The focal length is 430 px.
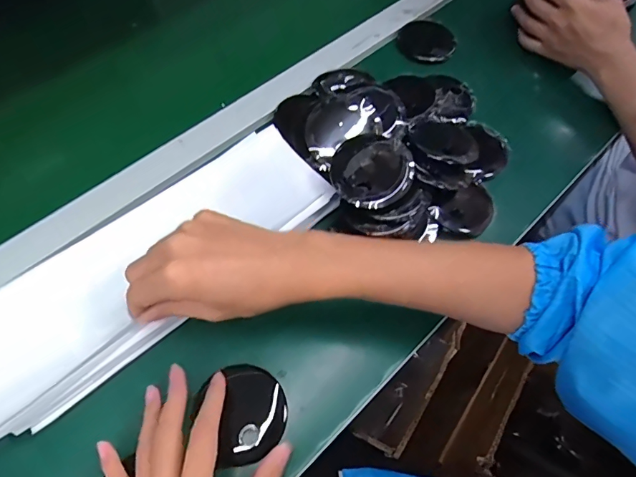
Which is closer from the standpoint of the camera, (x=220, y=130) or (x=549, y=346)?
(x=549, y=346)

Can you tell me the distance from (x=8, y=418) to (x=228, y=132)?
345 mm

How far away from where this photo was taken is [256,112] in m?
0.524

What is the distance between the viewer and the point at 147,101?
87.1 cm

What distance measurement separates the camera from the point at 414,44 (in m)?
0.587

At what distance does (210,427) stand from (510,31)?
0.627 metres

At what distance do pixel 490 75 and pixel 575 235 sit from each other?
402 millimetres

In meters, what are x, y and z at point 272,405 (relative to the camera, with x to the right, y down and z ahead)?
(-0.039, 0.143, 0.368)

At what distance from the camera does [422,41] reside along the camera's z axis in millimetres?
586

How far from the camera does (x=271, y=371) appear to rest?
0.381 meters

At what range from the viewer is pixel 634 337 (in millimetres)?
277

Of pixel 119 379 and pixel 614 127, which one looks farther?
pixel 614 127

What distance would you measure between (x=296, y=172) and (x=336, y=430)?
0.260 m

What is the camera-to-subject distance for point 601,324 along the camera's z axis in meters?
0.291

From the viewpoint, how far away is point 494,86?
65.9 cm

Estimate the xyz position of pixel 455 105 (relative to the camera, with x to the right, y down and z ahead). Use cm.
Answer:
(16.8, -16.3, 52.8)

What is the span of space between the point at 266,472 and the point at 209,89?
75.2cm

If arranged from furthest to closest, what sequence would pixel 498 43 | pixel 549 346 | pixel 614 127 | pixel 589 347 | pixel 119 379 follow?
pixel 498 43 > pixel 614 127 > pixel 119 379 > pixel 549 346 > pixel 589 347

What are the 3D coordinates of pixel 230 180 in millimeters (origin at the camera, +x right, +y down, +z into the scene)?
(-99, -65, 488)

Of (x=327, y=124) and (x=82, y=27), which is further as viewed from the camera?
(x=82, y=27)

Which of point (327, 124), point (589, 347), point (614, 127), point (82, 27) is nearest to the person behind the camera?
point (589, 347)

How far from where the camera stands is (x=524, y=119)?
25.47 inches

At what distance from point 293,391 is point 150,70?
724mm
